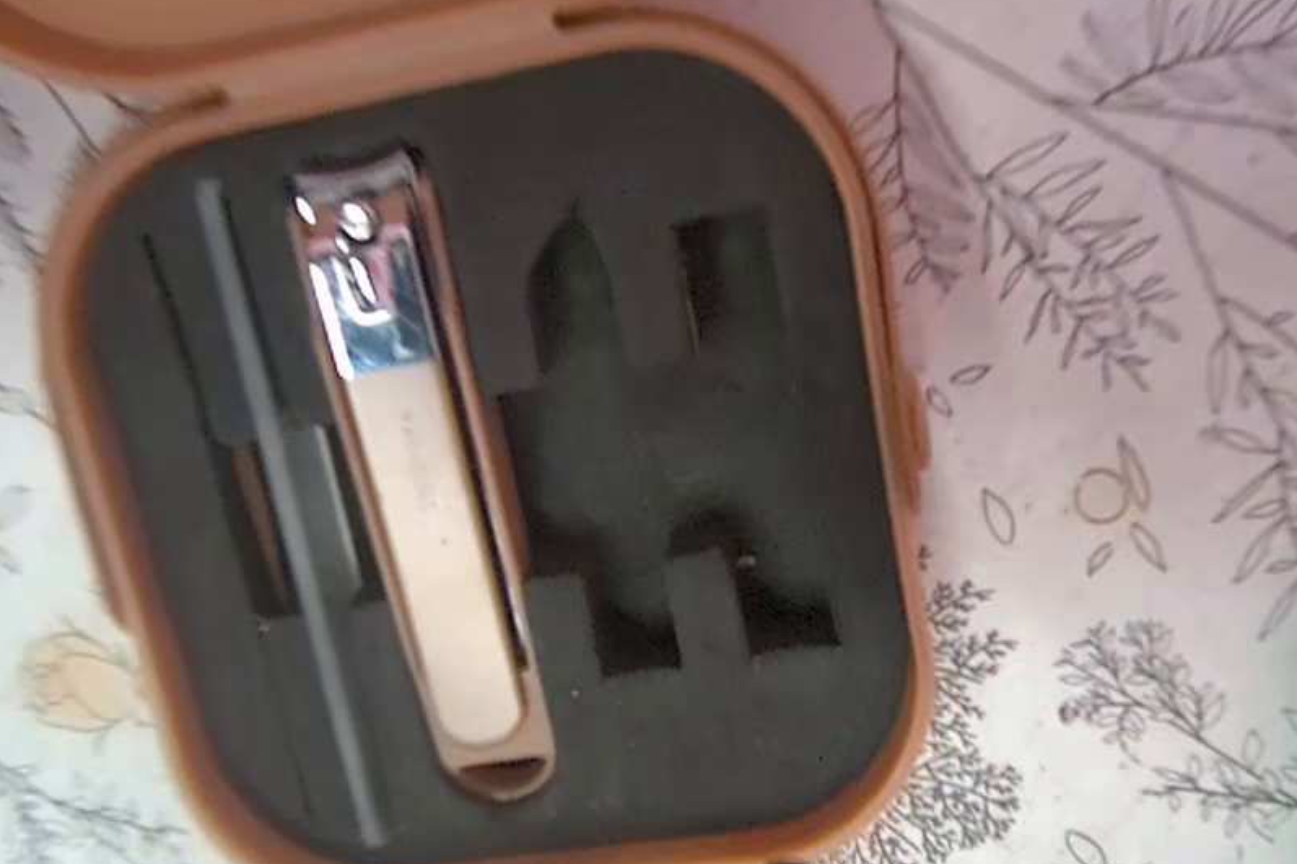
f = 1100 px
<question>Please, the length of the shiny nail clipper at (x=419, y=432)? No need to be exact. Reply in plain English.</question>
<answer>around 9 cm</answer>
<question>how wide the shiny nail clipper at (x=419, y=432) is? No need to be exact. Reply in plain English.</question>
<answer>Looks like 2 cm.</answer>
